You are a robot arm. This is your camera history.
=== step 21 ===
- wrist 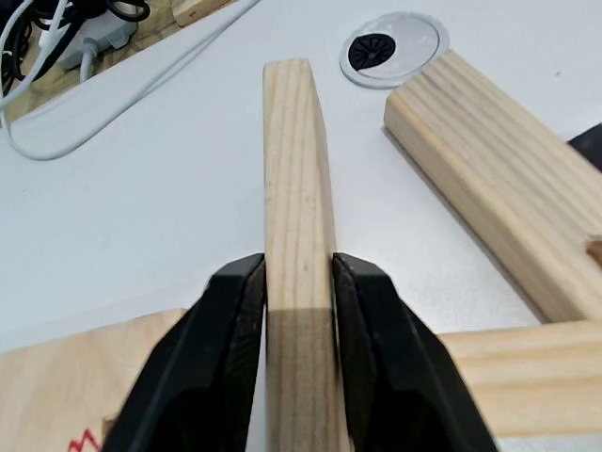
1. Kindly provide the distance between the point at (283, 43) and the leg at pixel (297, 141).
About 12.6 centimeters
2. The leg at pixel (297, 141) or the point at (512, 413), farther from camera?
The leg at pixel (297, 141)
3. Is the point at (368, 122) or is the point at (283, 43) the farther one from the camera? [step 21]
The point at (283, 43)
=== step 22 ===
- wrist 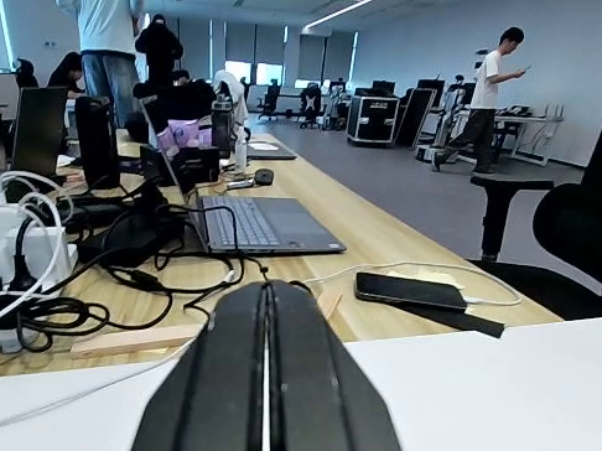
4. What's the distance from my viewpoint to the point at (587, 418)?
About 33.5 centimeters
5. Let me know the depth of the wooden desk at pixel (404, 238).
About 76.3 centimeters
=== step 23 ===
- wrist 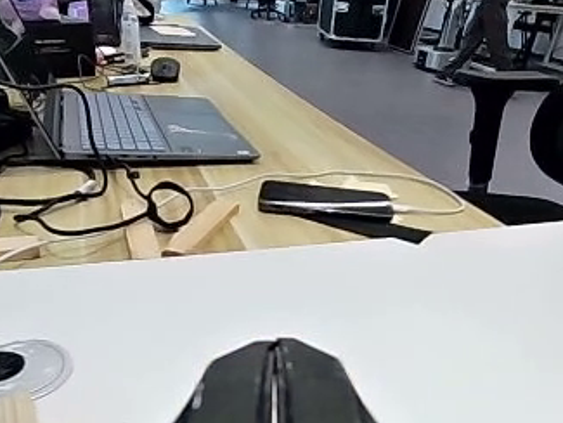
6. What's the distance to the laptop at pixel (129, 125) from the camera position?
About 77.3 centimeters
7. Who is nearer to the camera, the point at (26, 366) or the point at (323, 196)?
The point at (26, 366)
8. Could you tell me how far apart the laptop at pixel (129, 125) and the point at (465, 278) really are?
About 52.4 centimeters
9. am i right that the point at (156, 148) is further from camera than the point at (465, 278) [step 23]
Yes
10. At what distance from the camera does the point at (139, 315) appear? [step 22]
About 43.2 centimeters
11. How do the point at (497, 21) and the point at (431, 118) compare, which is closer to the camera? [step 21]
The point at (431, 118)
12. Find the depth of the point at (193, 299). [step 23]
About 38.1 centimeters
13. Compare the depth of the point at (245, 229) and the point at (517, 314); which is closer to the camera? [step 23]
The point at (517, 314)
